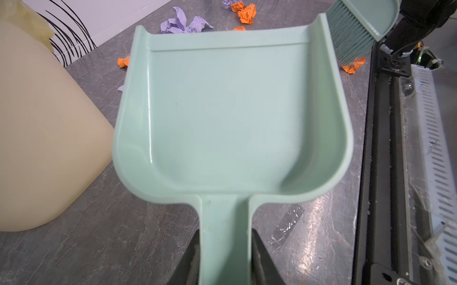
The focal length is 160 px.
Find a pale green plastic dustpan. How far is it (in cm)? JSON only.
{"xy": [234, 133], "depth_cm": 12.0}
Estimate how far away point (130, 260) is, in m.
0.210
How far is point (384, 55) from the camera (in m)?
0.414
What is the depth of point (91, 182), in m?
0.259
